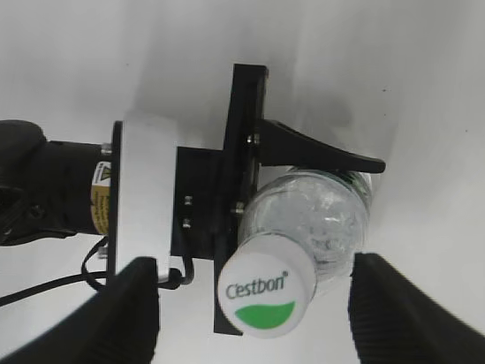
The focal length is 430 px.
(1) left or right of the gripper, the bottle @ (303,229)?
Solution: Right
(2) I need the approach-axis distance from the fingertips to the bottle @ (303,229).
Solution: 6.3 centimetres
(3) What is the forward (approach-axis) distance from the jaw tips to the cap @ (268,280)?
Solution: 1.3 centimetres
